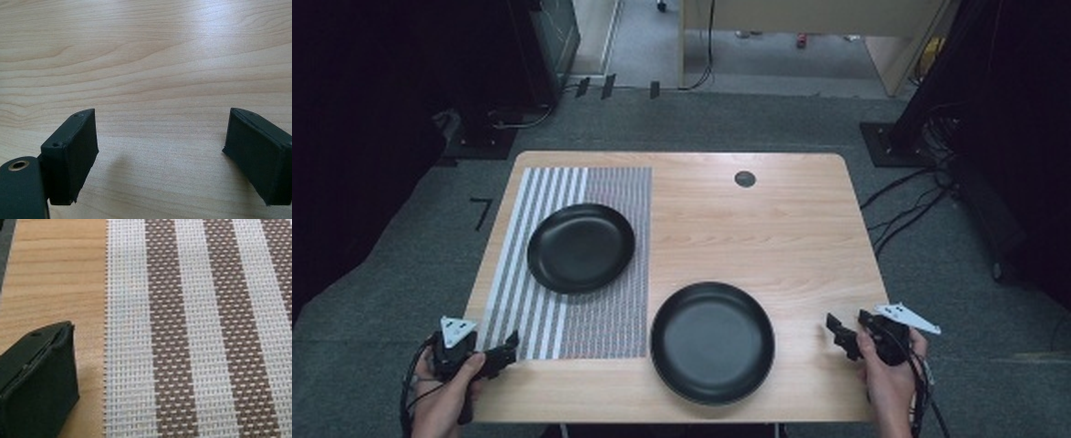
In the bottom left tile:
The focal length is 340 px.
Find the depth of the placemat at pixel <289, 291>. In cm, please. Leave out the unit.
11.2

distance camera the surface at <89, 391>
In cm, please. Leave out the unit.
10.3

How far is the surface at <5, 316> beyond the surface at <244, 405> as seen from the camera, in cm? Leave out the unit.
2.2

